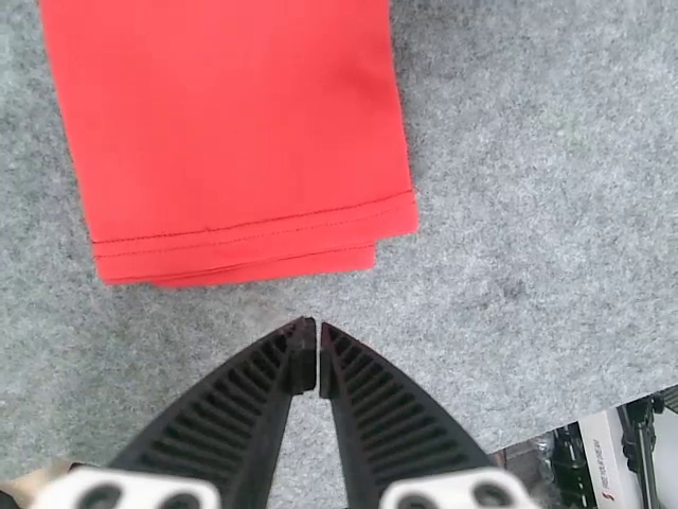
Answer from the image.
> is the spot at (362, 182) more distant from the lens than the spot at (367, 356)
yes
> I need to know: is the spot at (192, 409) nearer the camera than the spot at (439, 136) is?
yes
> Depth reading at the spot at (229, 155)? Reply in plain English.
Somewhere near 21.6 centimeters.
